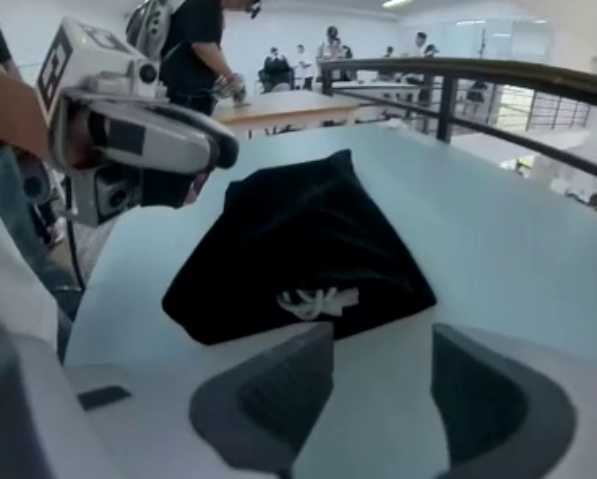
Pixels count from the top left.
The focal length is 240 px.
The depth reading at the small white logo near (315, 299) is 0.8 feet.
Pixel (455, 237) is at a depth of 1.0 feet.
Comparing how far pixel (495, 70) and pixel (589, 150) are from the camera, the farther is pixel (589, 150).
